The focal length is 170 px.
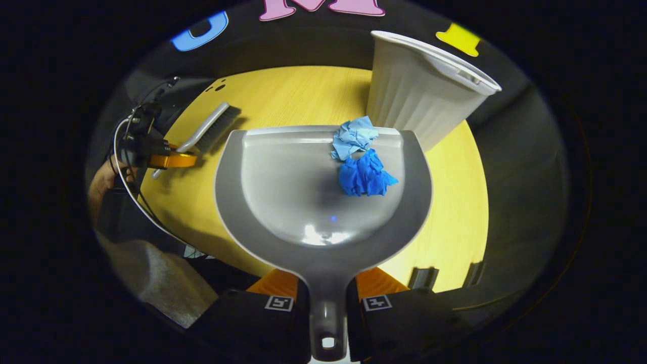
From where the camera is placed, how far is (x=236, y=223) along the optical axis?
11.7 cm

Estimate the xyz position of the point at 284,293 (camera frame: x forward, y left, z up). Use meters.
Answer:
(0.074, 0.024, -0.073)

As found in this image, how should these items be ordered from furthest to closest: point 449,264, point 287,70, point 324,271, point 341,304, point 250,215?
point 287,70 > point 449,264 > point 250,215 > point 324,271 > point 341,304

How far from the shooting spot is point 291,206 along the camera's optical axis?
0.156m

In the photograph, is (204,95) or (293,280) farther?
(204,95)

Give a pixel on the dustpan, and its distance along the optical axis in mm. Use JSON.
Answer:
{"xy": [283, 171], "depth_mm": 165}

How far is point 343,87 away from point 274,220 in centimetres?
45.5

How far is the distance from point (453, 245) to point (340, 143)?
1.007 feet

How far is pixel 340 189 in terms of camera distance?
160mm

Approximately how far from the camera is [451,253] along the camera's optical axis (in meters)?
0.218

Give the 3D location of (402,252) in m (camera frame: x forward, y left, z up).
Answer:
(0.236, -0.135, -0.131)

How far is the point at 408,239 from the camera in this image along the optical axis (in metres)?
0.106

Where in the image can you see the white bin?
[419,96]

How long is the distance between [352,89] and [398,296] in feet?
1.652

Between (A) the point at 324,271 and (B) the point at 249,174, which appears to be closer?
(A) the point at 324,271

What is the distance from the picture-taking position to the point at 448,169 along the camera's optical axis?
0.276 meters

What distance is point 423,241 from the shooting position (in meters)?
0.237

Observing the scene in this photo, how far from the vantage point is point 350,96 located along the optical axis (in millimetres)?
373

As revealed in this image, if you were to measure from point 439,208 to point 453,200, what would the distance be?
0.149 feet
